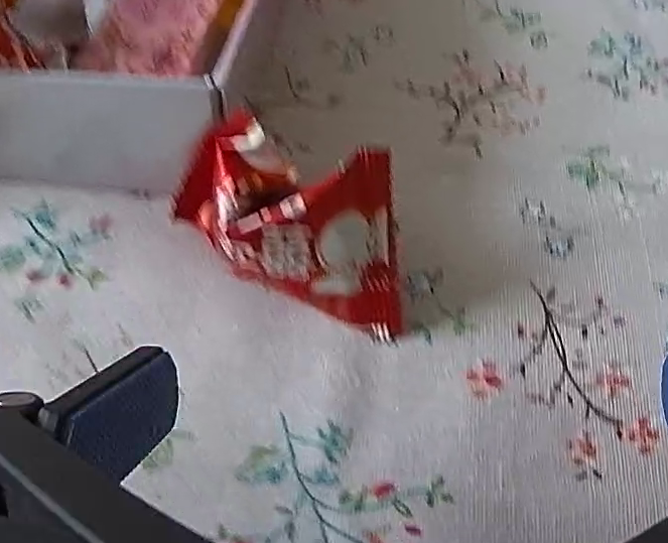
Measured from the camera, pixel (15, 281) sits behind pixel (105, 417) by 106 millimeters.
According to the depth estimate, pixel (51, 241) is 220 millimeters from the camera.
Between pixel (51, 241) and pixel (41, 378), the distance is 48 millimeters.
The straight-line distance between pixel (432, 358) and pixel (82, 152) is 120 millimeters.
